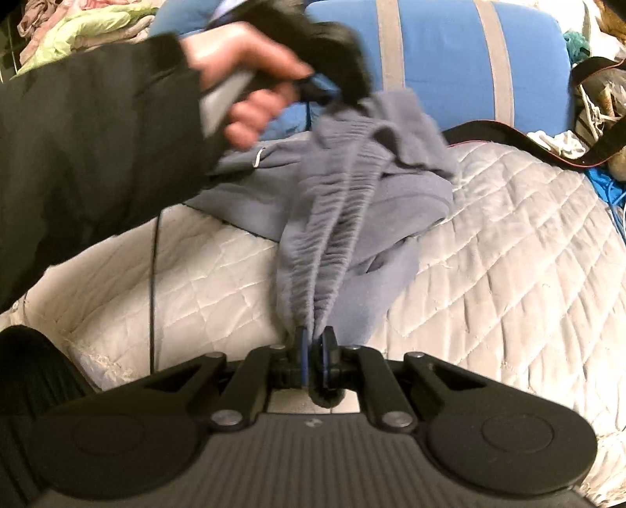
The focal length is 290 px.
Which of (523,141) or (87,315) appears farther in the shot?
(523,141)

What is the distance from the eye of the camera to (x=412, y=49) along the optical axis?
42.2 cm

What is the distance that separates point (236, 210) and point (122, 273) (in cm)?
18.8

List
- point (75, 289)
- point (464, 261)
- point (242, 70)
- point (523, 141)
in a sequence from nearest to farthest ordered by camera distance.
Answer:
point (242, 70) < point (464, 261) < point (75, 289) < point (523, 141)

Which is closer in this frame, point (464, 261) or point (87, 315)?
point (464, 261)

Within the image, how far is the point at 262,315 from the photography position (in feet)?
0.863

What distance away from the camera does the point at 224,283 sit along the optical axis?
298 millimetres

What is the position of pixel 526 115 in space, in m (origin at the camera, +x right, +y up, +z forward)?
(0.418, 0.291, 0.391)

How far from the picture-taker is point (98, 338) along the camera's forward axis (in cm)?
27.7

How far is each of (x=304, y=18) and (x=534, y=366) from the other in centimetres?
32.2

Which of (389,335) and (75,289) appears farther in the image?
(75,289)

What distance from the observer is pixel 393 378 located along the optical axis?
7.6cm

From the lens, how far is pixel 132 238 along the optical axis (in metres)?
0.418

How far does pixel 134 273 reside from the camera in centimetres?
34.1

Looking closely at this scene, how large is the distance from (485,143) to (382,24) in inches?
12.40

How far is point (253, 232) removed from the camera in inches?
13.92

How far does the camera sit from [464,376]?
0.072 metres

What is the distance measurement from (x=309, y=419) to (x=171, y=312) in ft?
0.874

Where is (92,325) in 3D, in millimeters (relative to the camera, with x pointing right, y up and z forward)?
(-282, -77, 292)

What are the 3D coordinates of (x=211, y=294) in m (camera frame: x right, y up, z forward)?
(-0.103, -0.030, 0.290)

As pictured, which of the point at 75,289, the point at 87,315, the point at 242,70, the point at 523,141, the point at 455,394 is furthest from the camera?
the point at 523,141

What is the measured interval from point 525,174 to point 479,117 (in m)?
0.163

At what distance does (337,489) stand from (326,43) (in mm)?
242
